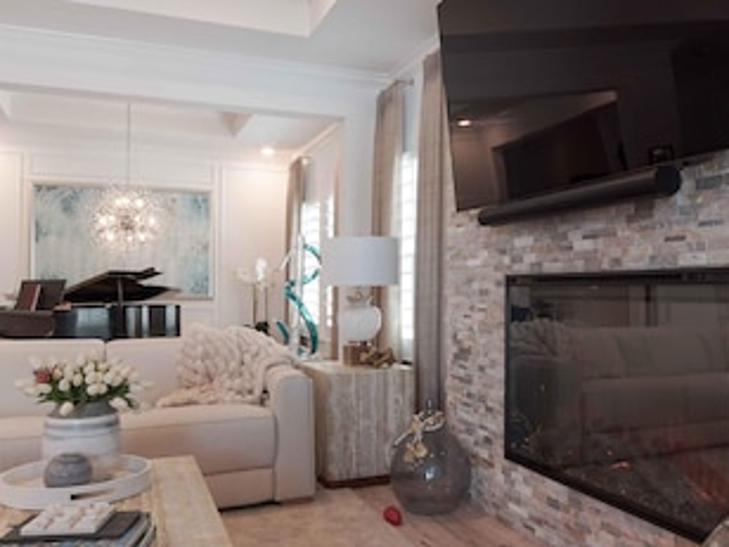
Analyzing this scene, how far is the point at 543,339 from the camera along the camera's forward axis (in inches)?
115

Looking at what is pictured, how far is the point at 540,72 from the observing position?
8.34 ft

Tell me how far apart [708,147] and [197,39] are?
11.5 feet

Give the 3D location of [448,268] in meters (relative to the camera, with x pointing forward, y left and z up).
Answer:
(3.79, -0.45, 0.02)

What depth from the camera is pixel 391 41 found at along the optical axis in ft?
14.6

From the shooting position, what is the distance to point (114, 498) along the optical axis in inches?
87.5

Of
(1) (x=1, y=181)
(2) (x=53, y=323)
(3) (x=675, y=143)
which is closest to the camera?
(3) (x=675, y=143)

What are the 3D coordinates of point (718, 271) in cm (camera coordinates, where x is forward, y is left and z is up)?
(195, -100, 1)

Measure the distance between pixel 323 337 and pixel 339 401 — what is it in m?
2.42

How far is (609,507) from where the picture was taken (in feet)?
8.05

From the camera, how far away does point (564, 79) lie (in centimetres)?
241

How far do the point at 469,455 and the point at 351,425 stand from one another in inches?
27.8

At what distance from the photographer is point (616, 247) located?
2.44m

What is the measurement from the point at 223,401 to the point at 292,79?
2358mm

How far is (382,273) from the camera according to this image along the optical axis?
13.3 ft

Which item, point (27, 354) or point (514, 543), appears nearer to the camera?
point (514, 543)

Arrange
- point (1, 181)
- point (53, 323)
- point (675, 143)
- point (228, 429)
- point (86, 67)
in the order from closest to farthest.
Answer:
point (675, 143), point (228, 429), point (86, 67), point (53, 323), point (1, 181)

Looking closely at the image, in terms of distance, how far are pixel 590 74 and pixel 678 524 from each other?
1.42m

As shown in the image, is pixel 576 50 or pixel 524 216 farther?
pixel 524 216

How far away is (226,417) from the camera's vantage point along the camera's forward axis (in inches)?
139

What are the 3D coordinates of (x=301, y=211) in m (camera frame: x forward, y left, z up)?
(7.51, 0.60, 0.62)

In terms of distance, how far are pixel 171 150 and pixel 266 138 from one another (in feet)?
4.11

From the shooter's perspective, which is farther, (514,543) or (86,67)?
(86,67)
